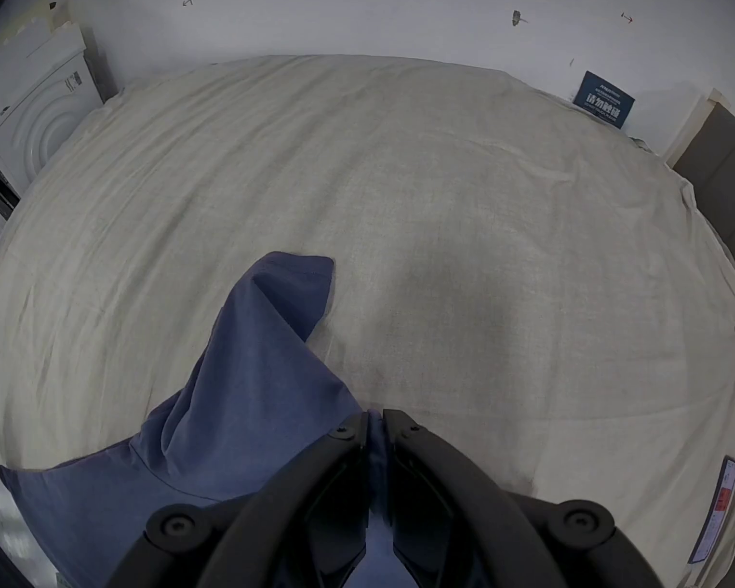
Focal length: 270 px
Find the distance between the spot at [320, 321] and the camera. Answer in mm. 195 mm
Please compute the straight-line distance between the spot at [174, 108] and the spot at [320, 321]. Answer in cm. 58.7 cm
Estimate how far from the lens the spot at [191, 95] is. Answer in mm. 420 mm
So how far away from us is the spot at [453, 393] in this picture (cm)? 17.3 cm
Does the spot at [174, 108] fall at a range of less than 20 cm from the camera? No
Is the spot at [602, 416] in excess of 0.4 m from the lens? No
